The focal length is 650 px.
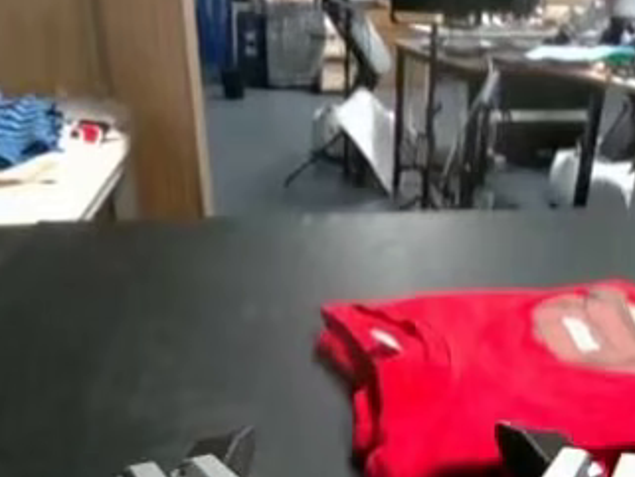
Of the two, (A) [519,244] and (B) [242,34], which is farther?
(B) [242,34]

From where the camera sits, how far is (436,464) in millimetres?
326

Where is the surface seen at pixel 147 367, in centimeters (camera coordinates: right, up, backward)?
(-12.1, -9.2, -46.6)

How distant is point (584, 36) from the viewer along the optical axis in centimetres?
302.4

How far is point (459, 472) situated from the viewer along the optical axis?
324 mm

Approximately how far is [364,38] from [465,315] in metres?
3.57

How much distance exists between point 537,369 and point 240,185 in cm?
332.3

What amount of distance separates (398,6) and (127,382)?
2130mm

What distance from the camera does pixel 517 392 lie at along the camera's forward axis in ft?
1.24

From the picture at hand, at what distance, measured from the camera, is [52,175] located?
89.1 cm

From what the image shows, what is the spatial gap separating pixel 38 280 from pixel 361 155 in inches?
122.06

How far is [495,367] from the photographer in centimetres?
40.4

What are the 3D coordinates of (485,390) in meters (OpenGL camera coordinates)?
(0.101, -0.091, -0.379)

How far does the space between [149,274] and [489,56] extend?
7.026 ft

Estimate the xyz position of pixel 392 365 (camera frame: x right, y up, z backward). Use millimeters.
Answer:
(47, -79, -401)

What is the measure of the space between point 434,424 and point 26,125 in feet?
2.62

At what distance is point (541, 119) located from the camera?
4068mm

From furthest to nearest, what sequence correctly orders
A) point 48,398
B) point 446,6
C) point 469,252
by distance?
point 446,6 → point 469,252 → point 48,398

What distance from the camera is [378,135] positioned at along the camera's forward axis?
3542 mm

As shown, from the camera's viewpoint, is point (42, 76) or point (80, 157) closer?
point (80, 157)

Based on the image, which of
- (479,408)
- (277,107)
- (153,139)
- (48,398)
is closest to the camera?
(479,408)

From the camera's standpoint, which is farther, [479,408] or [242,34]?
[242,34]

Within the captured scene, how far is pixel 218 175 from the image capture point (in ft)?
12.53
